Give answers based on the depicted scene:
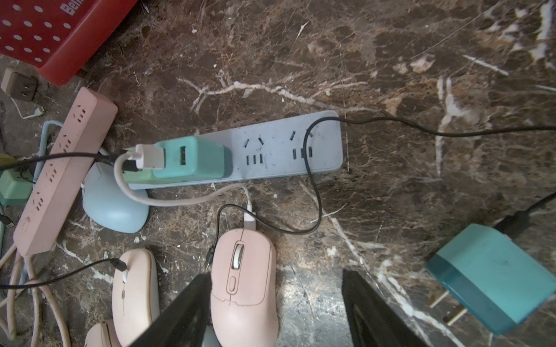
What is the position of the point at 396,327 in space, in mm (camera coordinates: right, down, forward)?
(37, 45, 61)

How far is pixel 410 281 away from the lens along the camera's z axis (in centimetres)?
15.0

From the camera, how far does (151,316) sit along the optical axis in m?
0.208

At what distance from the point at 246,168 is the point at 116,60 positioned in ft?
0.913

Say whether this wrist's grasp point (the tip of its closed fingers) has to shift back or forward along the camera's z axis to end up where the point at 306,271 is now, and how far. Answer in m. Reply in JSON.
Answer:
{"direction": "forward", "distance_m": 0.081}

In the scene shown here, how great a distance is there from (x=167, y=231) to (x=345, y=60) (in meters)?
0.256

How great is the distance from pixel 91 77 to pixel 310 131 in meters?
0.362

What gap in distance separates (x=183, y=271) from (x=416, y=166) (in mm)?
251

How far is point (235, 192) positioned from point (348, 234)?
116mm

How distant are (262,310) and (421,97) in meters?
0.205

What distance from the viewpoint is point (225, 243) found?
182mm

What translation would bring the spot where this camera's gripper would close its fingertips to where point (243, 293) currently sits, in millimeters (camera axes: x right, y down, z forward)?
(-28, 42, 63)

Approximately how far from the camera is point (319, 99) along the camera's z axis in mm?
182

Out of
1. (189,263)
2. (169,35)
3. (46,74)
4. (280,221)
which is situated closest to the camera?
(280,221)

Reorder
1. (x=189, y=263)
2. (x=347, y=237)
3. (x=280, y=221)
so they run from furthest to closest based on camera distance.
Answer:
1. (x=189, y=263)
2. (x=280, y=221)
3. (x=347, y=237)

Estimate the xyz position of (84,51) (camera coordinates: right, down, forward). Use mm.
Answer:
(-269, -158, 271)

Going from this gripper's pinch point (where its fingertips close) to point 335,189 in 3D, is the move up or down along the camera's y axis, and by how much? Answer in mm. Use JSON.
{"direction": "up", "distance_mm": 37}

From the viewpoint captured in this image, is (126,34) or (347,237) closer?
(347,237)

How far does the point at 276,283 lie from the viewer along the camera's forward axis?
0.185 metres

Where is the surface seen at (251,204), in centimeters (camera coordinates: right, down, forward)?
(-2.5, 3.0, 19.2)

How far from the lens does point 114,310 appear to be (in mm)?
219

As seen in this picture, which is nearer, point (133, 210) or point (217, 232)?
point (217, 232)

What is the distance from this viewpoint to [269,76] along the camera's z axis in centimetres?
20.0

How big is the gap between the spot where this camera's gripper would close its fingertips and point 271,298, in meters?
0.087

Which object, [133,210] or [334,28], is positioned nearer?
[334,28]

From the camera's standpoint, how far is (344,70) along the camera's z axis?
176mm

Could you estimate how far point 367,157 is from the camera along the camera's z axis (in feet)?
0.543
